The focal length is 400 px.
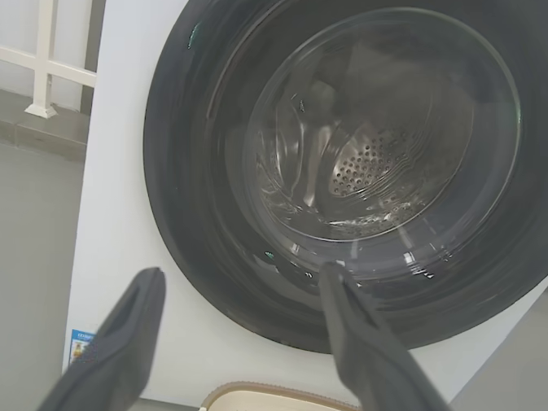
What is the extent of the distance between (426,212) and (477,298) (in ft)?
0.371

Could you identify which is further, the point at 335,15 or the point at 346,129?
the point at 346,129

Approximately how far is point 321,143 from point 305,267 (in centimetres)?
14.2

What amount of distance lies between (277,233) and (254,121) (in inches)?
5.16

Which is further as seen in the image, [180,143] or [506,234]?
[506,234]

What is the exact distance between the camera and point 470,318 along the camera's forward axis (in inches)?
19.06

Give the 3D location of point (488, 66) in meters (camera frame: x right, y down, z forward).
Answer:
(0.198, -0.129, 0.379)

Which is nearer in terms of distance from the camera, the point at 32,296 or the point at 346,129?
the point at 346,129

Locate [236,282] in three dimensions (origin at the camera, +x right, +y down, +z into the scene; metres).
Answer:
(-0.041, 0.085, 0.439)

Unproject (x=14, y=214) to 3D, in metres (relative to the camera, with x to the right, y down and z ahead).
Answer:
(-0.551, 0.020, 0.821)

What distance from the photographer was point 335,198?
48.4 cm

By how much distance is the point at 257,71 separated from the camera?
35.7cm

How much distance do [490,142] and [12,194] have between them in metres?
0.920

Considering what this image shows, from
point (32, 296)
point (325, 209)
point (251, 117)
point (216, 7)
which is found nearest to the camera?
point (216, 7)

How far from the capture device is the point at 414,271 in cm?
48.6

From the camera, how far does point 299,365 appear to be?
55.4 cm

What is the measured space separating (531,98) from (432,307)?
0.246 m

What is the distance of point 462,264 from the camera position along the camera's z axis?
470mm

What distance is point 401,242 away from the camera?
50.2 cm

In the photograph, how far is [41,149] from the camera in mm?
992

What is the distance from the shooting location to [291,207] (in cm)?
46.8

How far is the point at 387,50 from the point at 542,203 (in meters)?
0.229

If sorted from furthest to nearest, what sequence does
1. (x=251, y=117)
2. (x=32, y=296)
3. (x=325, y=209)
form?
1. (x=32, y=296)
2. (x=325, y=209)
3. (x=251, y=117)
